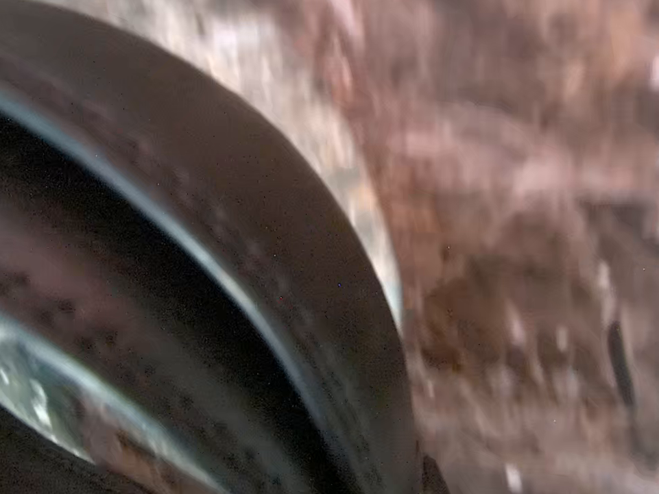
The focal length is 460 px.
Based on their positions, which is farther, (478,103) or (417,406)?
(417,406)

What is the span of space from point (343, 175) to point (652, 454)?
0.232 feet

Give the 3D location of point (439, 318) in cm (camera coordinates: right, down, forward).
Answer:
(2.1, 1.2, 8.6)

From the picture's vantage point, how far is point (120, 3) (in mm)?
92

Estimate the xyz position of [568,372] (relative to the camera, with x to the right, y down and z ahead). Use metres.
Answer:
(0.042, 0.020, 0.080)

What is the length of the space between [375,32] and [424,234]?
0.03 m

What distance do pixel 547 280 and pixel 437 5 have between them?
0.05m

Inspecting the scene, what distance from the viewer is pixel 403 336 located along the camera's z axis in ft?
0.29

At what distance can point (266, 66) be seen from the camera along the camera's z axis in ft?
0.28

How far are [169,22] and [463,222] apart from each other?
66 mm

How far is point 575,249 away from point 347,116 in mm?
44

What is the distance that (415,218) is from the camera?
3.23 inches

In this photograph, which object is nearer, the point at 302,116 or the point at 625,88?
the point at 625,88

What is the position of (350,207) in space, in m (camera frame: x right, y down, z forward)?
(0.004, -0.007, 0.086)

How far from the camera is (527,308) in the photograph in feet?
0.26

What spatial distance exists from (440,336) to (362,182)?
0.03 m

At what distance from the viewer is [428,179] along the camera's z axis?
7.9 cm

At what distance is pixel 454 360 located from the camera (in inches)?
3.45

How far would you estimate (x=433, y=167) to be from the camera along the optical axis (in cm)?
7.8

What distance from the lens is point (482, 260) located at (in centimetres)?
7.9
